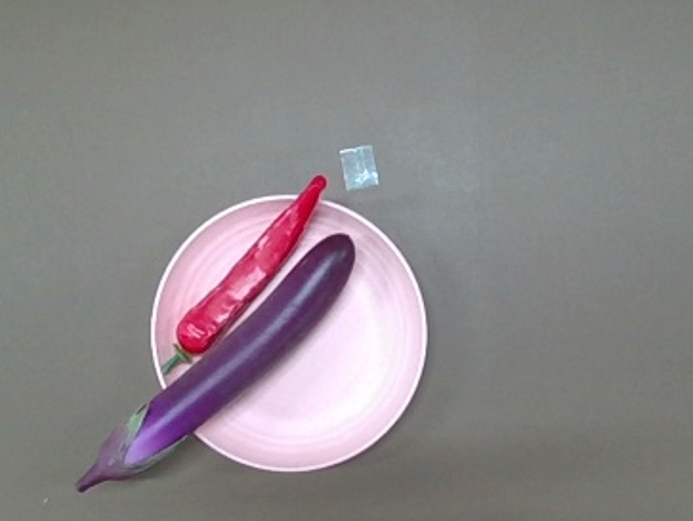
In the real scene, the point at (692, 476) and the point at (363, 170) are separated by 33.1 cm, point to point.
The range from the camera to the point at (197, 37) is 56.6 cm.
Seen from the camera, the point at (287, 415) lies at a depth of 53.8 cm.
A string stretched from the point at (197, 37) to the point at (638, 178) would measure 33.9 cm.
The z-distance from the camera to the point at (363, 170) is 55.4 cm.
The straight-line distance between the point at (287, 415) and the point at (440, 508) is 13.4 cm.
